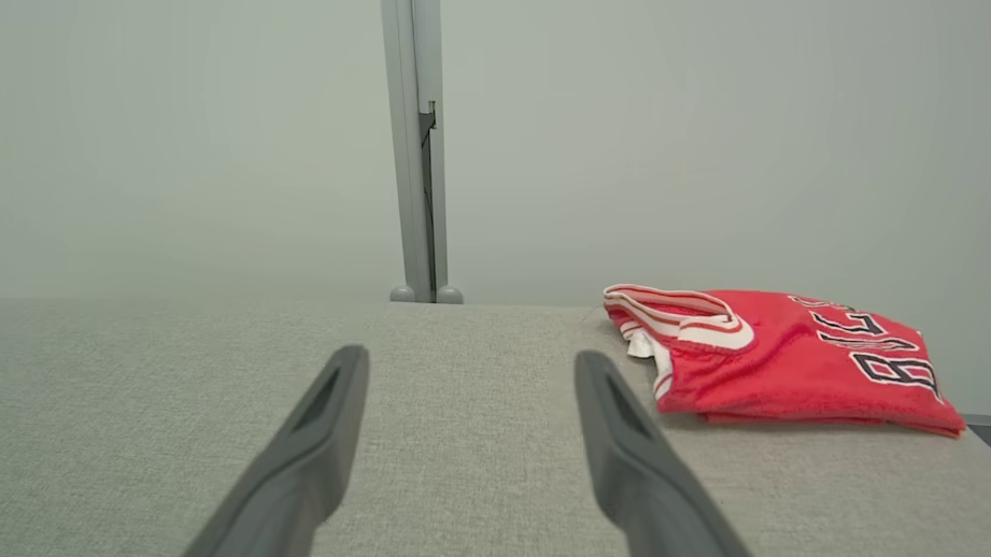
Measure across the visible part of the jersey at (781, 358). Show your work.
Real size ≈ 19.9 cm
Opposite edges: (628, 349), (933, 368)
Apparent size = √((933 − 628)² + (368 − 349)²) = 306 px
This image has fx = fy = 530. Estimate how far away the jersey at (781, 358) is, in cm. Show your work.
Depth = focal length × real size / apparent size = 530 × 19.9 / 306 = 34.5 cm
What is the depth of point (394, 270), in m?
0.771
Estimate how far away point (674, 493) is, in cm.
7.4
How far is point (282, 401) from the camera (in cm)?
34.6
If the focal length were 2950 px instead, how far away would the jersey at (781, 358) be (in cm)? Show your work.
Depth = focal length × real size / apparent size = 2950 × 19.9 / 306 = 191.8 cm
